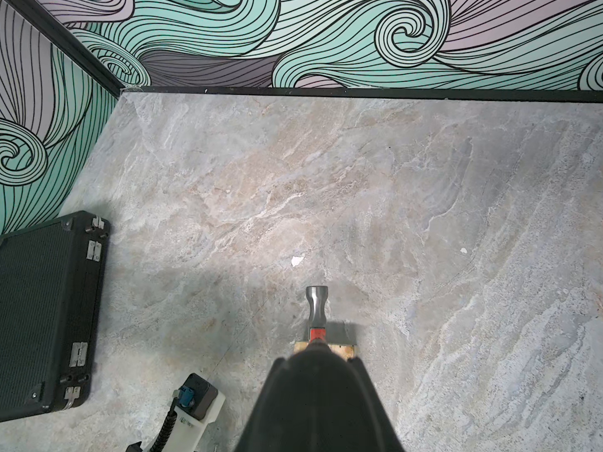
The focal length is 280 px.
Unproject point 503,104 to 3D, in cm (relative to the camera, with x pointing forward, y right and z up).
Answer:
(44.5, 33.8, 19.0)

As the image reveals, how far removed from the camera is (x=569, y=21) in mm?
361

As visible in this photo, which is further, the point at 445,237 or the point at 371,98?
the point at 371,98

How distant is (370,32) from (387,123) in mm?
141

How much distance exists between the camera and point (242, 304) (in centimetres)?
45.0

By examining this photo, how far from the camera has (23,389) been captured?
435 millimetres

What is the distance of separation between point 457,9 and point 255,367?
1.864 feet

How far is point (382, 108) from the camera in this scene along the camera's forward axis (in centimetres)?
50.4

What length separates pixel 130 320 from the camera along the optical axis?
0.492 meters

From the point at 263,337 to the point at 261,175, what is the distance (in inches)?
10.39

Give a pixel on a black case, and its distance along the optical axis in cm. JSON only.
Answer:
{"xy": [24, 318], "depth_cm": 47.6}

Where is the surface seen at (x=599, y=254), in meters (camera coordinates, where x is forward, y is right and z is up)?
(0.349, 0.390, -0.035)

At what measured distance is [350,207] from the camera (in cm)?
45.7

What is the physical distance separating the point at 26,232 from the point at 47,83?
0.315 meters

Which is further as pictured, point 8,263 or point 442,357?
point 8,263

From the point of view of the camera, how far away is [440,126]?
46.3cm

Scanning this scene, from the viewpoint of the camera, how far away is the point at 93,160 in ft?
2.138

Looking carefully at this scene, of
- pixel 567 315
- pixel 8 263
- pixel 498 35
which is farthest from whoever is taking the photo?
pixel 8 263
